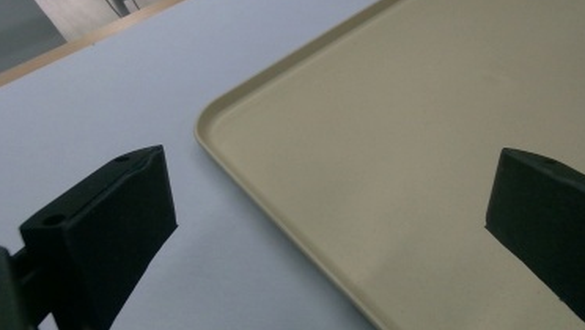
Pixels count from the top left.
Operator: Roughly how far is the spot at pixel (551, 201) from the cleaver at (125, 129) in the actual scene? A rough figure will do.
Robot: No cleaver in this image.
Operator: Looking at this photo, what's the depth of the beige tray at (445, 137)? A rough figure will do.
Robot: 8 inches.
